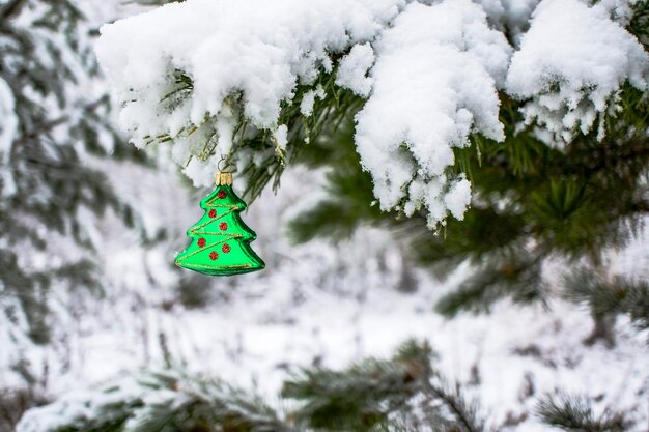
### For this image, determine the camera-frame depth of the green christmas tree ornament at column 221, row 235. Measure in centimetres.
68.9 cm

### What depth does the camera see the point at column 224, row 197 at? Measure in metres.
0.669 m

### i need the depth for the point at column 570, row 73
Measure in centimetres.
58.7 cm

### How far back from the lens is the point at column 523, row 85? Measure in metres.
0.611 m

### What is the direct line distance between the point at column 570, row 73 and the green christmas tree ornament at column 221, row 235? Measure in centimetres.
31.7 cm

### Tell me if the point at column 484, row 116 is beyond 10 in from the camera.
Yep

